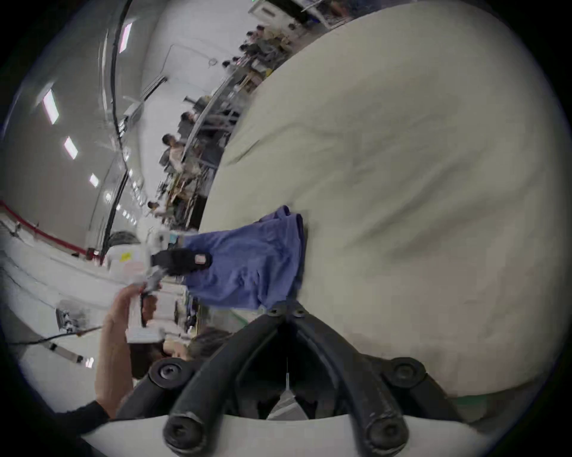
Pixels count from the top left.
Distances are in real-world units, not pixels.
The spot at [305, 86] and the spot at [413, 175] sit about 0.51 m from each other.
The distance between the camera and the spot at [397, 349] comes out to 0.13 m.
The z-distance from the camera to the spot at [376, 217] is 0.20 m.
